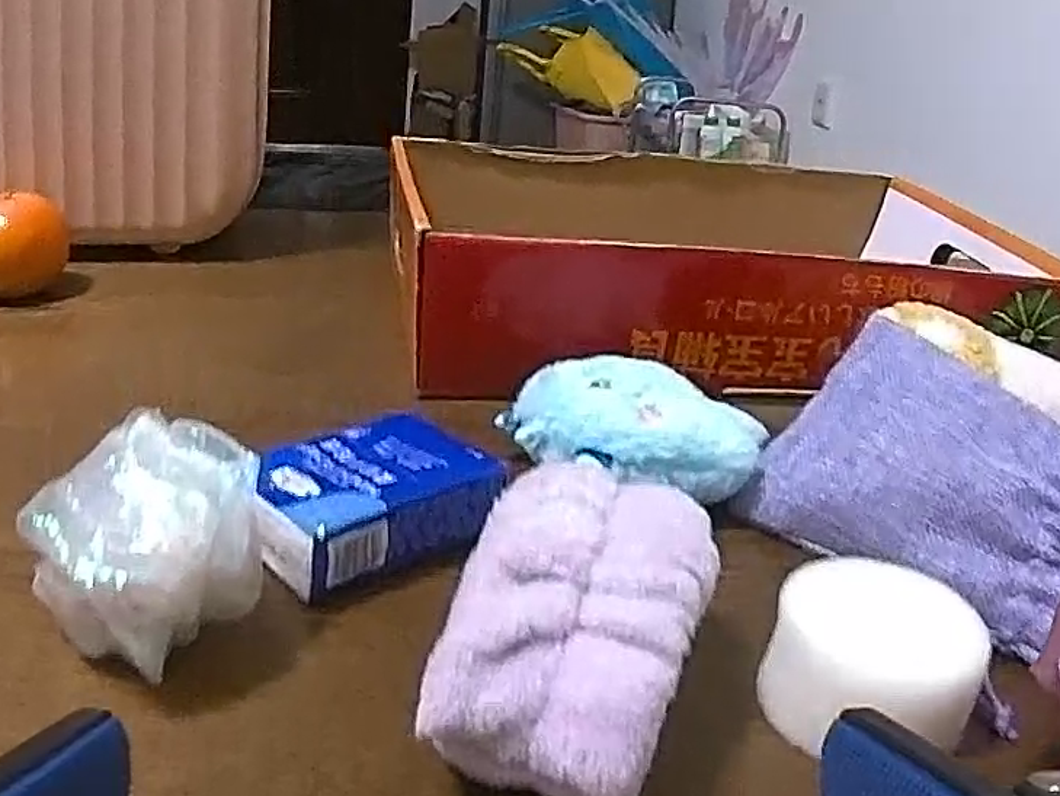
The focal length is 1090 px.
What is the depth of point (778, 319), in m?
0.457
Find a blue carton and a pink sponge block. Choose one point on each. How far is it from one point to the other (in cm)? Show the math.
Blue carton: at (367, 499), depth ≈ 32.0 cm
Pink sponge block: at (585, 585), depth ≈ 25.3 cm
Gap across the image ≈ 6.0 cm
Depth gap = 32.0 - 25.3 = 6.7 cm
Distance = √(gap across the image² + depth gap²) = √(6.0² + 6.7²) = 9.0 cm
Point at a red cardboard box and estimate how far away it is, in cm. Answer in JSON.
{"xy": [746, 277], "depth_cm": 44.6}
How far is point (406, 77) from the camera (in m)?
4.793
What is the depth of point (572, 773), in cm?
22.7
